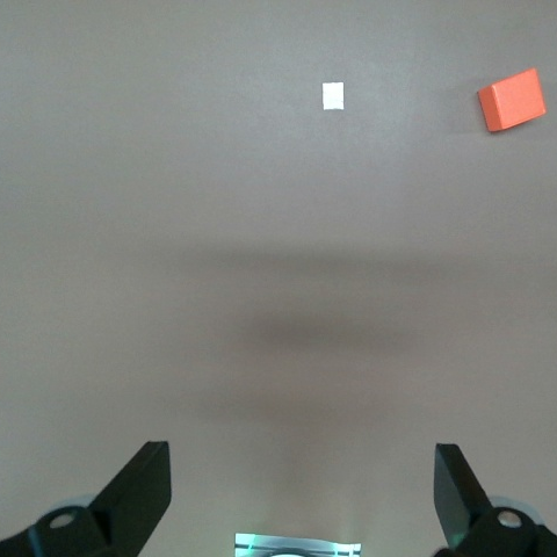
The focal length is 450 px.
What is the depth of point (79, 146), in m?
0.55
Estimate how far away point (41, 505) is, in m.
0.69
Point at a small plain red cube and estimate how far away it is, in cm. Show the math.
Location: (512, 101)
Edge pixels: (505, 79), (520, 123)
Span in pixels = √((520 - 505)² + (123 - 79)²) = 46 px
Physical span ≈ 4.9 cm
Depth = focal length × physical span / span in pixels = 450 × 4.9 / 46 = 47.9 cm
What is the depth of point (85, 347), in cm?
61.7
